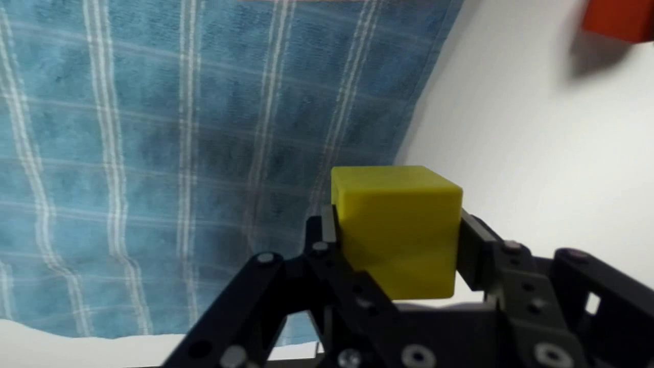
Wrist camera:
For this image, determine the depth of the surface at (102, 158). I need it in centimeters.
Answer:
28.5 cm
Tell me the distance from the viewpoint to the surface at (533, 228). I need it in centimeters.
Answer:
39.0 cm
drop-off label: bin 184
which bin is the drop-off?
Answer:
bin 184
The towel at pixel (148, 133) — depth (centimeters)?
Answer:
27.6 cm
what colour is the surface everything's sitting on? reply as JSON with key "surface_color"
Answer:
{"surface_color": "white"}
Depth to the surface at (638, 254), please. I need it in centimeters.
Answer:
43.7 cm
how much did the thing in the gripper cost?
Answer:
Can't tell from a photo
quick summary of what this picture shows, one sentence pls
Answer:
A black gripper holds a yellow block above a white surface with a blue checked cloth on it, and part of a red-orange object shows at the top right.
